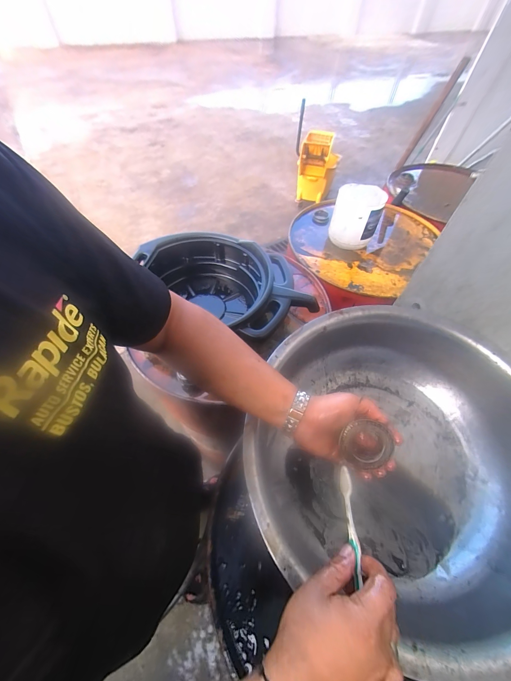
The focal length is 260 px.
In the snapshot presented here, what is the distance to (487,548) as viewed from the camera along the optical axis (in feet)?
1.36

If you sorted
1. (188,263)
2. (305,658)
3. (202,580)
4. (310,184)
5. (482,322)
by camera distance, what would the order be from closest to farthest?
(305,658) < (482,322) < (188,263) < (202,580) < (310,184)

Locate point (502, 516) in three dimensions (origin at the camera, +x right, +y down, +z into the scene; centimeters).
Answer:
(41.9, 29.9, 43.2)

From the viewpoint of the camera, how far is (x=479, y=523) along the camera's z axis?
1.453 ft

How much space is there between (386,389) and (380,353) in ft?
0.28

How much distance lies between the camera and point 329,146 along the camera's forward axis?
2.04 meters

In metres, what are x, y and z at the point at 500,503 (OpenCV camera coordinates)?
(0.425, 0.283, 0.442)

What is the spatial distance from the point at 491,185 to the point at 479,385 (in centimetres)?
34.1

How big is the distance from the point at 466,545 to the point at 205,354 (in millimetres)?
545

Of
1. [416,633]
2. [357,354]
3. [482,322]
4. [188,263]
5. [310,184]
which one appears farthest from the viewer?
[310,184]

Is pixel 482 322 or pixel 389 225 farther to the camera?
pixel 389 225

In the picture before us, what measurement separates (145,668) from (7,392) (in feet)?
4.51

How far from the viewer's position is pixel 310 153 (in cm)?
209.1

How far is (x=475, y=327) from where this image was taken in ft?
1.56

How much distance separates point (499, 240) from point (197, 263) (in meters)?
0.69

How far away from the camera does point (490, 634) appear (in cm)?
30.7

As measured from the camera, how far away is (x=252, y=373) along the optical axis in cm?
36.3

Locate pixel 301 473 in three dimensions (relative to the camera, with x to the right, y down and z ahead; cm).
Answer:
(9.0, 26.1, 50.0)

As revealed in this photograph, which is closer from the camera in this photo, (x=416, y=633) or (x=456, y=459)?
(x=416, y=633)

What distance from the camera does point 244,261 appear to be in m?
0.78

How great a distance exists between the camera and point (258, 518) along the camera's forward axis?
1.171ft

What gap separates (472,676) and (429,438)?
1.061ft

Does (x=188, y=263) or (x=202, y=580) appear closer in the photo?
(x=188, y=263)
